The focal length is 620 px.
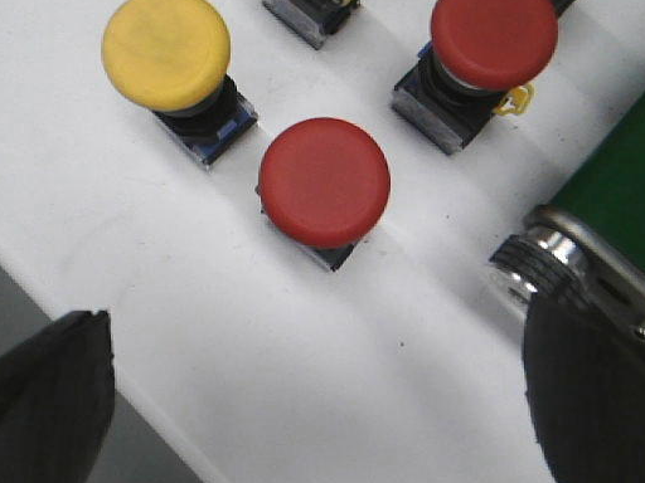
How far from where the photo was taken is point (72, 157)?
0.813 feet

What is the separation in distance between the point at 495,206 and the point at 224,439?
138 mm

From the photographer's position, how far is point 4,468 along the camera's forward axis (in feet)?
0.24

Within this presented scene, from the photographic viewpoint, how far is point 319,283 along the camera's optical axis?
244 mm

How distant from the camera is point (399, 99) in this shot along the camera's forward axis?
0.24 m

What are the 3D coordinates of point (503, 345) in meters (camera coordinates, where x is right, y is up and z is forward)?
(0.070, -0.040, 0.243)

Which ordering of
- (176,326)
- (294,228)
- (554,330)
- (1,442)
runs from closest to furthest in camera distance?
(1,442) → (554,330) → (294,228) → (176,326)

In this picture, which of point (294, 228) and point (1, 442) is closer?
point (1, 442)

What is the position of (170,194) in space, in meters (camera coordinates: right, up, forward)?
(-0.061, 0.019, 0.247)

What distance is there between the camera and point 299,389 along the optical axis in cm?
23.8

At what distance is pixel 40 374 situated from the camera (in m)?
0.08

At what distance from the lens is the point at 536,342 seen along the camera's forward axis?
10.6 centimetres

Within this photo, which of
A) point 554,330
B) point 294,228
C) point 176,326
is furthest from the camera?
point 176,326

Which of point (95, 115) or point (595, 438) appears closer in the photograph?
point (595, 438)

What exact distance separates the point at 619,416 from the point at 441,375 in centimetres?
16.1

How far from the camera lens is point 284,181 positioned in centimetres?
17.5

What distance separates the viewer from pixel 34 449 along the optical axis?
7.9cm

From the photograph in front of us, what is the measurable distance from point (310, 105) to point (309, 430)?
129 mm

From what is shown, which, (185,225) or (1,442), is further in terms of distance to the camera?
(185,225)

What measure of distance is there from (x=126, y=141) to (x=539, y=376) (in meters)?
0.20

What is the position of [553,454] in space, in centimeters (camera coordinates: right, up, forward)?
(3.6, -3.3, 9.9)

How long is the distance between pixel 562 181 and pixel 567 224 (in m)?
0.08

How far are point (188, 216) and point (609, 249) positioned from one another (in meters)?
0.15
